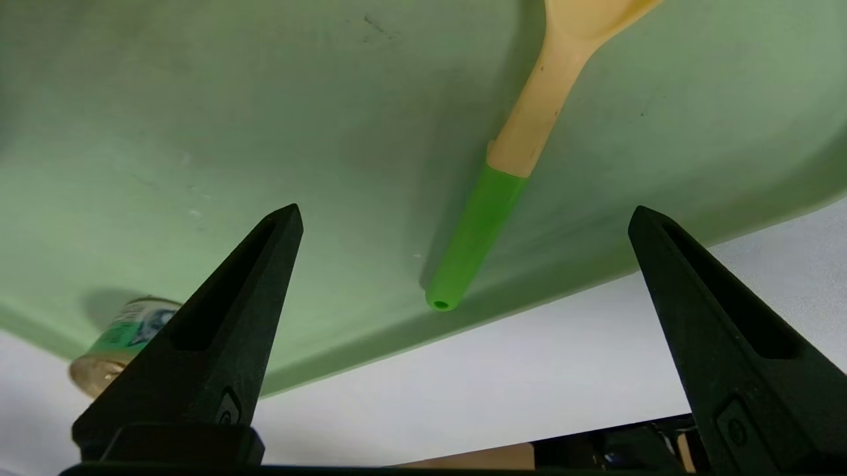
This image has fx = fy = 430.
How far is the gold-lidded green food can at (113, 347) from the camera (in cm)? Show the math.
Physical size ~ 5.8 cm
Edge pixels: (78, 386), (160, 298)
Size in the image = sqrt((160 - 78)**2 + (386 - 298)**2) = 120 px
Depth = focal length * physical size / size in the image = 430 * 5.8 / 120 = 20.8 cm
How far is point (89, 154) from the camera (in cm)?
15.9
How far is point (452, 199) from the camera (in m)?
0.15
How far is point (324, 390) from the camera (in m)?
0.27
